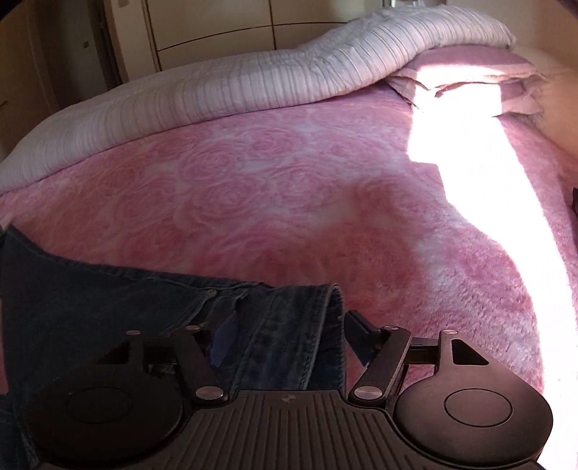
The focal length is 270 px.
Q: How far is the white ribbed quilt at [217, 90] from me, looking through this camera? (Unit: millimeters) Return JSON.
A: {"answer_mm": 539}
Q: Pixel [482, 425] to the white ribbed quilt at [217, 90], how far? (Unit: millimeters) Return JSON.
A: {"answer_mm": 686}
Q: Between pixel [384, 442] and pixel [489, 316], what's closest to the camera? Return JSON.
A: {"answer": "pixel [384, 442]"}
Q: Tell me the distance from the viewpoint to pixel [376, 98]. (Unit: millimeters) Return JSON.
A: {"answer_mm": 575}
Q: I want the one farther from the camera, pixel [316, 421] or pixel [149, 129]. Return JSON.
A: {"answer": "pixel [149, 129]"}
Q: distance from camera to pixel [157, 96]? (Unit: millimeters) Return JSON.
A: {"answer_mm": 537}
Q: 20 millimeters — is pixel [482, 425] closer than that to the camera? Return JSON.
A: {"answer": false}
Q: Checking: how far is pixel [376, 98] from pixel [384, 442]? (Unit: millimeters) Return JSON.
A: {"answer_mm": 721}
